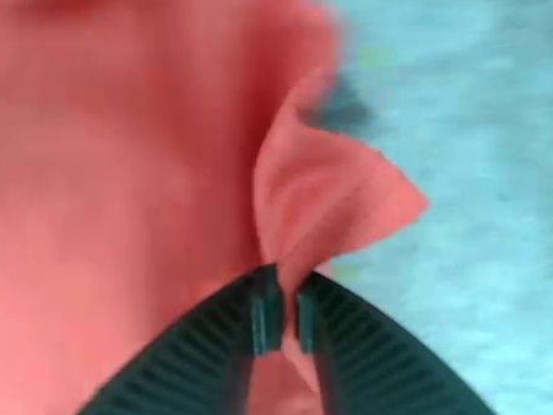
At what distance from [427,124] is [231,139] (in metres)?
0.047

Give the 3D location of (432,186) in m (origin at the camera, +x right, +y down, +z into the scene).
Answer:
(0.039, -0.005, 0.138)

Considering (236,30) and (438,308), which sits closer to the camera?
(236,30)

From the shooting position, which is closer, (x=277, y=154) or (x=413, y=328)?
(x=277, y=154)

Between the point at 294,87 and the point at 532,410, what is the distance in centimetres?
12.6

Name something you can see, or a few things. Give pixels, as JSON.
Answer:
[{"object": "red shirt", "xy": [101, 173]}]

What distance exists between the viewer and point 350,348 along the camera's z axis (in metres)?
0.105

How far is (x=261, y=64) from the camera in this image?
0.379ft

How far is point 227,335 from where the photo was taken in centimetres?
10.7

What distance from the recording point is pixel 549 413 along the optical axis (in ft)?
0.548

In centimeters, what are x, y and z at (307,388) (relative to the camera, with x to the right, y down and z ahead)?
(0.8, 4.7, 14.7)

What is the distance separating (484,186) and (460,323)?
0.043 metres

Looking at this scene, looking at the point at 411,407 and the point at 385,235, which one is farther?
the point at 385,235

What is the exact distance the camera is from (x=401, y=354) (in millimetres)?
100

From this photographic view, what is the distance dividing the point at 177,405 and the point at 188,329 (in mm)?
20

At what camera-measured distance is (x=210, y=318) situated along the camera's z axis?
0.365 ft

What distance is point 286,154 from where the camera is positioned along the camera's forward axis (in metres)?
0.122

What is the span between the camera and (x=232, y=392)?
9.7 centimetres
